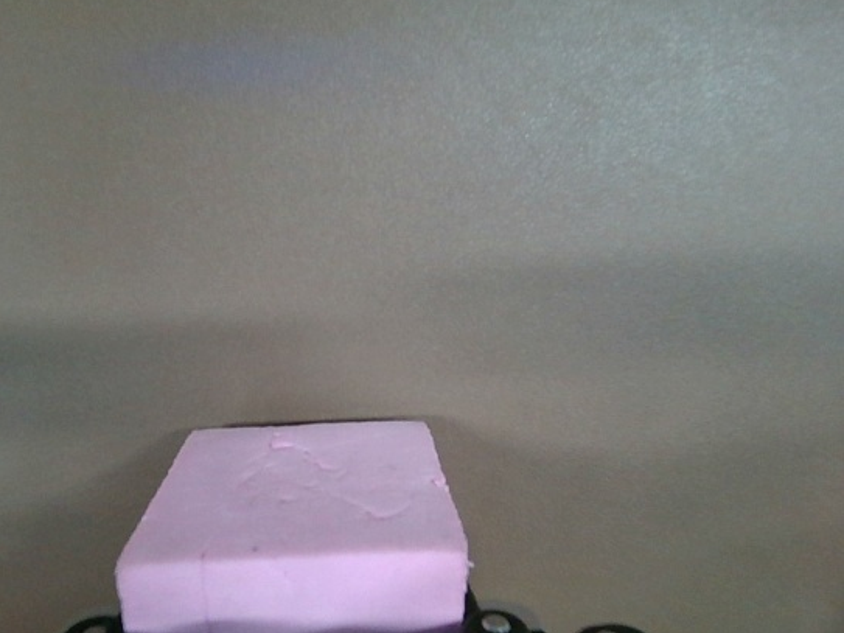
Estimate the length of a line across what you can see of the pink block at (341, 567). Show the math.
Physical size ≈ 6.2 cm
Edge pixels: (117, 567), (467, 567)
Apparent size = 467 - 117 = 350 px
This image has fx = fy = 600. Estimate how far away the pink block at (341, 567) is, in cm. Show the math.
Depth = focal length × physical size / apparent size = 600 × 6.2 / 350 = 10.6 cm
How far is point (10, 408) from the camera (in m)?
0.17
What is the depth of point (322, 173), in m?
0.16
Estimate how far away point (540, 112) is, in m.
0.16
